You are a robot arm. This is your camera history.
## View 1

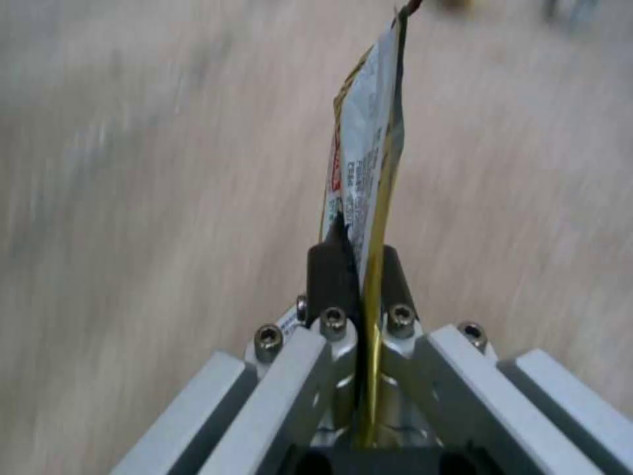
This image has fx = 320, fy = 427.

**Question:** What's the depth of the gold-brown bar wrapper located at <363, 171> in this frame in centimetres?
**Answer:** 12

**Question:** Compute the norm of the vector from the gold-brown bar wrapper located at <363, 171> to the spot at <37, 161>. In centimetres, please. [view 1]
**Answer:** 30

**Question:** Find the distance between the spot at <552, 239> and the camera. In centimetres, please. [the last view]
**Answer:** 28

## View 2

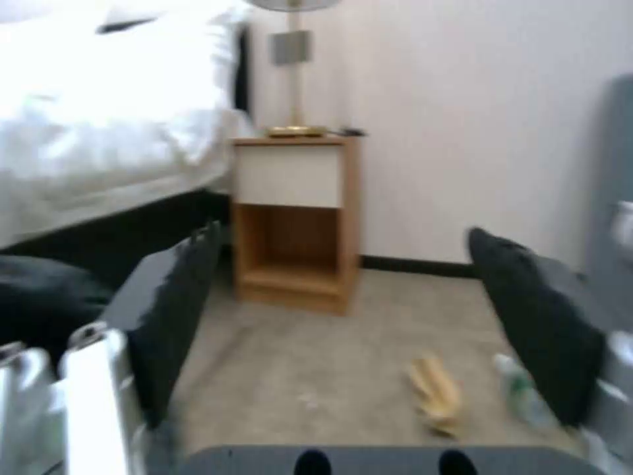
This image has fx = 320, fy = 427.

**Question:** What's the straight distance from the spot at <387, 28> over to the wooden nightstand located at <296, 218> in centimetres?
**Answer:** 68

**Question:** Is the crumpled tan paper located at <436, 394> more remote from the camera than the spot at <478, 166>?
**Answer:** no

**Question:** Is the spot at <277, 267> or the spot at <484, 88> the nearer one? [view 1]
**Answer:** spot at <277, 267>

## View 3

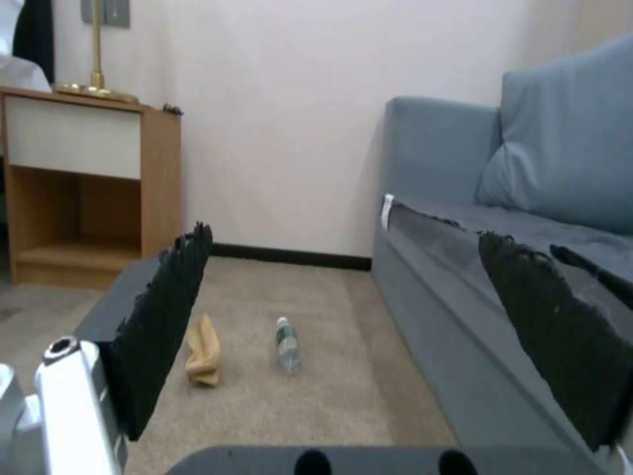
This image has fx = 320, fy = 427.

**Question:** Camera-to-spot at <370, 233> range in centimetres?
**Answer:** 145

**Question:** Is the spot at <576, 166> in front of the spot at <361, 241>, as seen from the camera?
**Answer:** yes

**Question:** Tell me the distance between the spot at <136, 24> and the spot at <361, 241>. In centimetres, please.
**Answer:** 114

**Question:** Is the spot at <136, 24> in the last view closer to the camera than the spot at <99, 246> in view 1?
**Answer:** no

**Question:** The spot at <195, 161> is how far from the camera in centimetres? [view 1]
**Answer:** 29

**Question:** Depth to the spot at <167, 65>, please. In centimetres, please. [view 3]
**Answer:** 129

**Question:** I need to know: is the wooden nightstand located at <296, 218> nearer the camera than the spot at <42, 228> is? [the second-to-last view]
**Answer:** no

